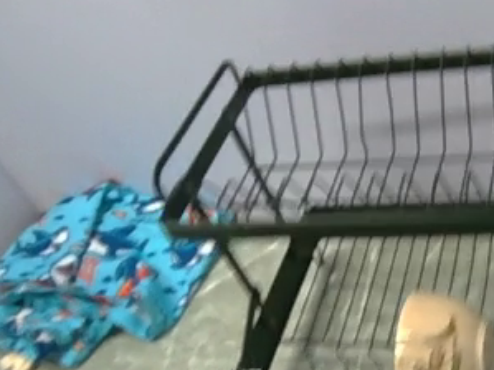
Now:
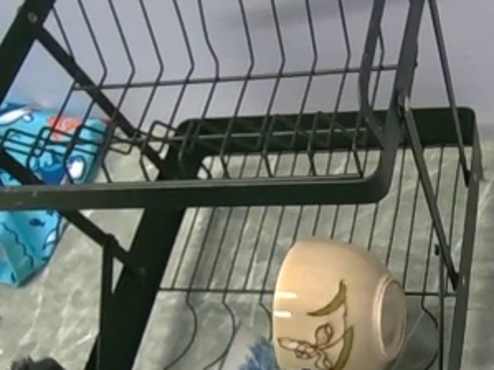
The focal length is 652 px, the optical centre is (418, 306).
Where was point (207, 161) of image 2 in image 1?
[319, 244]
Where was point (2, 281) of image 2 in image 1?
[137, 336]
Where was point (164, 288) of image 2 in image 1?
[284, 341]
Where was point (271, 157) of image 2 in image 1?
[374, 243]
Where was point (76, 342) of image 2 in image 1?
out of view
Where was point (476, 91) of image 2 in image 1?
out of view
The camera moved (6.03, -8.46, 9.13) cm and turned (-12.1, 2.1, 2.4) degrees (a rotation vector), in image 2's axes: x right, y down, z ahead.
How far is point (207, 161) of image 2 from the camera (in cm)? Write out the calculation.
Match in image 1: (319, 244)
Lens distortion: small
With the camera's turn undone = (319, 244) rotated by (12.1, -2.1, -2.4) degrees = (284, 104)
Shift in x = 284 − 207 = 77 px
Pixels from centre = 284 − 418 = -134 px
Depth = (focal length × move right − pixels from centre × move ahead) ÷ shift = (652 × 6.03 − (-134) × 9.13) ÷ 77 = (3931.56 − (-1223.42)) ÷ 77 = 5154.98 ÷ 77 = 66.9 cm
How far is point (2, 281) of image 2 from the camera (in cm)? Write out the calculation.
Match in image 1: (137, 336)
Lens distortion: too large to triangulate
Estimated depth ≈ 64.4 cm
